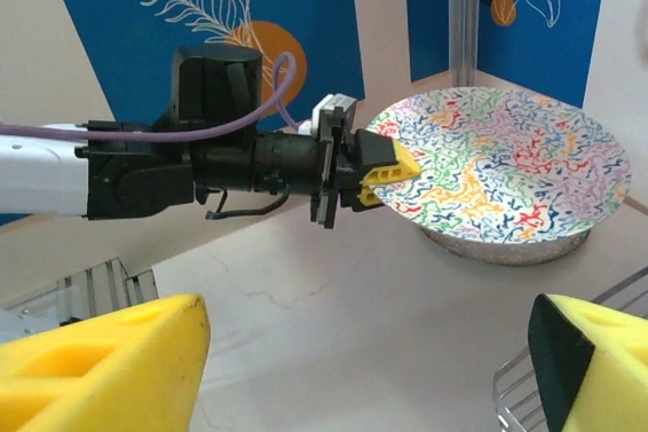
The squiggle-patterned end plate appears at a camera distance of forty-two centimetres.
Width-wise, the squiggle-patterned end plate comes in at eighteen centimetres.
